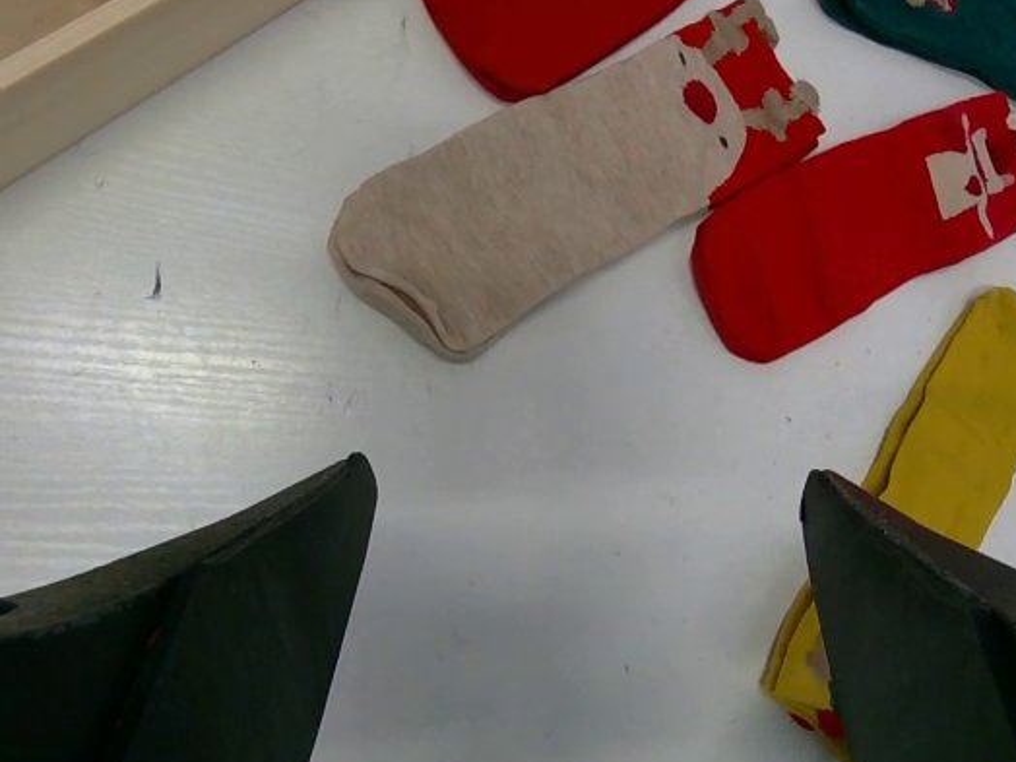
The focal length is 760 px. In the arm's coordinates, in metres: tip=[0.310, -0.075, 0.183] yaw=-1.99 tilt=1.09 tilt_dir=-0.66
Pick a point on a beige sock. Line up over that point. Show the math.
Beige sock: at (472, 231)
Going straight down, the gripper lands at: (424, 493)
Gap right in the picture ~ 0.011 m
Gap up in the picture ~ 0.106 m
Picture right, in the arm's axes = (cos(yaw), sin(yaw)) = (cos(-1.99), sin(-1.99)) = (-0.407, -0.913)
Picture up, in the arm's axes = (-sin(yaw), cos(yaw)) = (0.913, -0.407)
Move = gap right * picture right + gap up * picture up = 0.011 * (-0.407, -0.913) + 0.106 * (0.913, -0.407) = (0.092, -0.053) m
Target = tip + move = (0.310, -0.075) + (0.092, -0.053) = (0.402, -0.128) m
Length of the move = sqrt(0.092**2 + (-0.053)**2) = 0.106 m
Lined up before moving (within 0.02 m)? 0.106 >= 0.02, so no
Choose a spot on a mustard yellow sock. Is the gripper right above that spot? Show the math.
Mustard yellow sock: at (966, 421)
Going straight down, the gripper lands at: (424, 493)
Gap right in the picture ~ 0.288 m
Gap up in the picture ~ 0.044 m
Picture right, in the arm's axes = (cos(yaw), sin(yaw)) = (cos(-1.99), sin(-1.99)) = (-0.407, -0.913)
Picture up, in the arm's axes = (-sin(yaw), cos(yaw)) = (0.913, -0.407)
Move = gap right * picture right + gap up * picture up = 0.288 * (-0.407, -0.913) + 0.044 * (0.913, -0.407) = (-0.077, -0.281) m
Target = tip + move = (0.310, -0.075) + (-0.077, -0.281) = (0.233, -0.356) m
Length of the move = sqrt((-0.077)**2 + (-0.281)**2) = 0.291 m
Lined up (within 0.02 m)? 0.291 >= 0.02, so no
